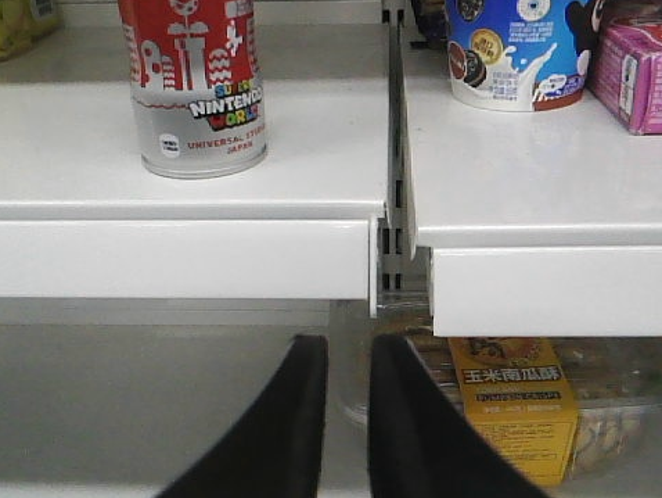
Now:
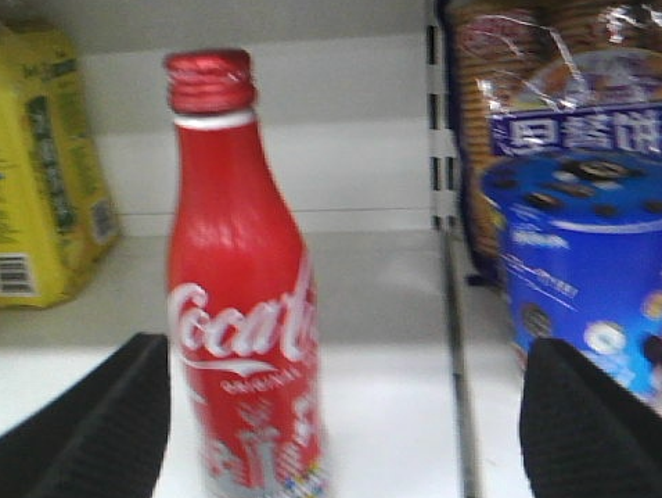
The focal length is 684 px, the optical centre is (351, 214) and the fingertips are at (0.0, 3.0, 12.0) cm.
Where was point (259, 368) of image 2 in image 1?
out of view
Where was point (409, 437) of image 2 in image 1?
[343, 120]
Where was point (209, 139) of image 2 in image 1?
out of view
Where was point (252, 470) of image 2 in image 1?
[182, 70]
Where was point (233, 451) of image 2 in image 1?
[163, 50]
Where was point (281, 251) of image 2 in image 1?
out of view
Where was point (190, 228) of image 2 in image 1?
out of view
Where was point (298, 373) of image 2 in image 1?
out of view
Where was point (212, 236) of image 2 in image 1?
out of view
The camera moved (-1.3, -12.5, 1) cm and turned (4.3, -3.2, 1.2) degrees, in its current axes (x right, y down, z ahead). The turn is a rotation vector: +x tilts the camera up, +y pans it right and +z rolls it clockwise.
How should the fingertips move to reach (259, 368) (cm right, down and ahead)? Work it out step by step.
In image 1: out of view, so can't triangulate
Depth: about 23.3 cm
Right of the camera = (x - centre x) * depth / focal length = (259 - 351) * 23.3 / 684 = -3.1 cm
Down from the camera = (y - centre y) * depth / focal length = (368 - 214) * 23.3 / 684 = 5.2 cm
Offset = (right, down, depth) - fingertips = (-3.1, 5.2, 23.3) - (0.0, 3.0, 12.0) = (-3.1, 2.2, 11.3) cm
Between the fingers? no
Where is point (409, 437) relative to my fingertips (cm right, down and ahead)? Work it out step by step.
In image 1: (343, 120)
Lens distortion: small
Without the rotation = (343, 120) rotated by (-4.3, 3.2, -1.2) degrees = (380, 172)
Shift in y = 172 - 437 = -265 px
Pixels from centre = 172 - 214 = -42 px
Depth = (focal length * move down - pixels from centre * move ahead) / shift = (684 * (-12.5) - (-42) * 1) / (-265) = (-8550 - (-42)) / (-265) = -8508 / (-265) = 32.1 cm
Right of the camera = (x - centre x) * depth / focal length = (409 - 351) * 32.1 / 684 = 2.7 cm
Down from the camera = (y - centre y) * depth / focal length = (437 - 214) * 32.1 / 684 = 10.5 cm
Offset = (right, down, depth) - fingertips = (2.7, 10.5, 32.1) - (0.0, 3.0, 12.0) = (2.7, 7.5, 20.1) cm
Between the fingers? no
